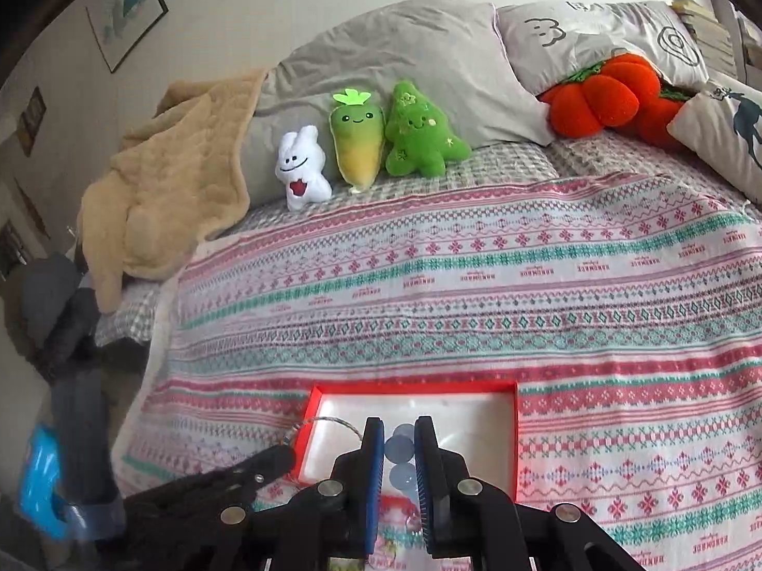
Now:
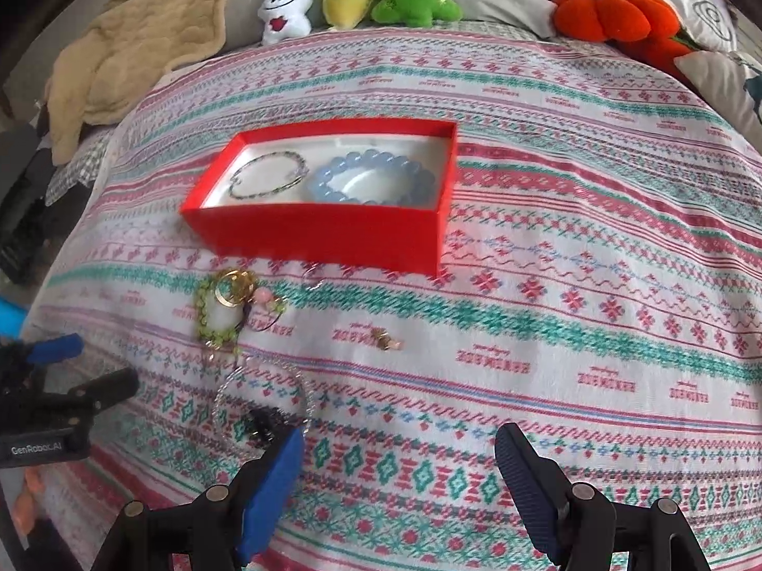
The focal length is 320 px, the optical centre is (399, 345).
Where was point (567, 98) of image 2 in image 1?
[596, 258]
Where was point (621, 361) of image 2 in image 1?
[653, 542]
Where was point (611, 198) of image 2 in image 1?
[648, 385]
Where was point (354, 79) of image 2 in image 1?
[398, 279]
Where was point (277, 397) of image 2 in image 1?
out of view
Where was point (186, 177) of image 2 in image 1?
[263, 401]
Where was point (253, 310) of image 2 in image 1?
[370, 552]
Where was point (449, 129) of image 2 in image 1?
[511, 386]
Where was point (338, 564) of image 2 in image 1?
out of view
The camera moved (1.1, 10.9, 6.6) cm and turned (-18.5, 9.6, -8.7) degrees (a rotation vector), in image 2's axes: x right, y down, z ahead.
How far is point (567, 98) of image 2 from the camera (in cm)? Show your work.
In image 1: (596, 258)
Lens distortion: too large to triangulate
Depth ~ 24.1 cm
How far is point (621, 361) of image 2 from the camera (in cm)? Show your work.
In image 1: (653, 542)
Lens distortion: too large to triangulate
Depth ~ 16.0 cm
